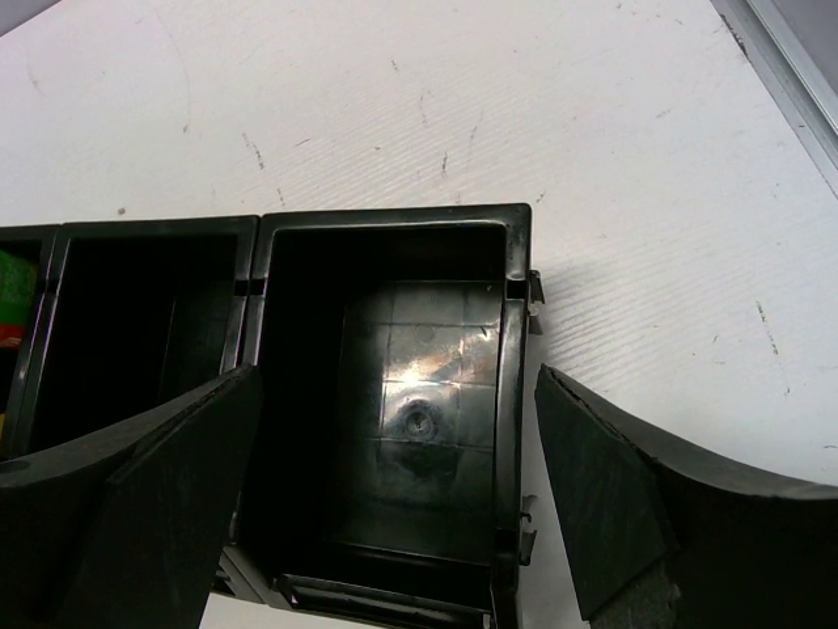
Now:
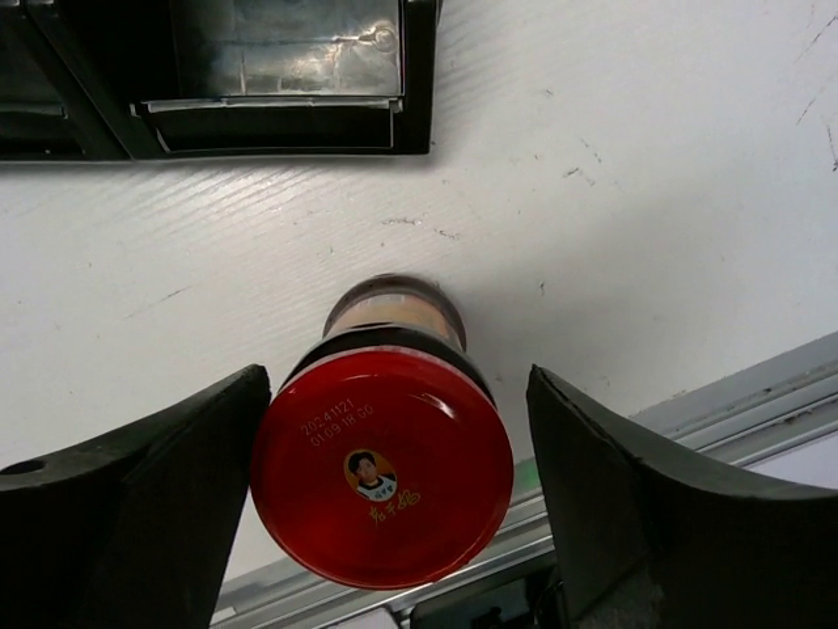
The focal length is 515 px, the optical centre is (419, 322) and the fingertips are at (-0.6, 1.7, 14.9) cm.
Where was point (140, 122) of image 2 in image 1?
[278, 593]
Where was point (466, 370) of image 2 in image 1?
out of view
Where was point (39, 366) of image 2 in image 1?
out of view
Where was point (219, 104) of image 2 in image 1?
[341, 594]
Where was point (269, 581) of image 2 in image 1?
out of view
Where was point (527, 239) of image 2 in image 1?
out of view
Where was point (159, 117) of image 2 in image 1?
[294, 585]
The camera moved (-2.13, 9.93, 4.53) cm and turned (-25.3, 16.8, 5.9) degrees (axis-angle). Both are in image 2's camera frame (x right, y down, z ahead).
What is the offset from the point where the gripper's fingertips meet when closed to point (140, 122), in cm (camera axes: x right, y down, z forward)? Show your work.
In image 1: (278, 593)
Lens distortion: small
Corrected for the turn = (278, 593) rotated by (25.3, -16.8, -5.9) degrees = (145, 378)
Parallax in y = 378 - 122 = 256 px
Pixels from centre = 378 - 322 = 56 px
Depth = (focal length · move down - pixels from centre · move ahead) / parallax = (515 · 9.93 - 56 · 4.53) / 256 = (5113.95 - 253.68) / 256 = 4860.27 / 256 = 19.0 cm
Right of the camera ≈ -10.4 cm
Down from the camera ≈ -7.5 cm
From the fingertips = (right, down, depth) - fingertips = (-10.4, -7.5, 19.0) - (-0.6, 1.7, 14.9) = (-9.8, -9.2, 4.1) cm
Between the fingers? no
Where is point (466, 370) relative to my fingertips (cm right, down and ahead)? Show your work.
In image 1: out of view, so can't triangulate
Depth ≈ 13.6 cm
Right of the camera = (x - centre x) · depth / focal length = (466 - 419) · 13.6 / 515 = 1.2 cm
Down from the camera = (y - centre y) · depth / focal length = (370 - 322) · 13.6 / 515 = 1.3 cm
From the fingertips = (right, down, depth) - fingertips = (1.2, 1.3, 13.6) - (-0.6, 1.7, 14.9) = (1.8, -0.4, -1.3) cm
Between the fingers? maybe
